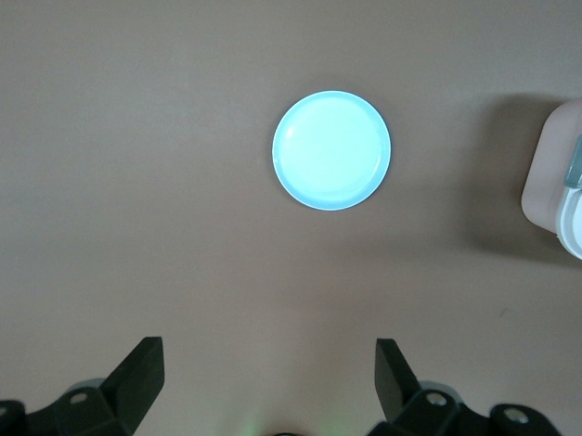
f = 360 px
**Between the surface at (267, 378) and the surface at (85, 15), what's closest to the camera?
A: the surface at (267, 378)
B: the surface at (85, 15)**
B

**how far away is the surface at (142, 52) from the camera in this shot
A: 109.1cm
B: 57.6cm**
B

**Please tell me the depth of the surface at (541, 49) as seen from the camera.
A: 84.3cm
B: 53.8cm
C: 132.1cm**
B

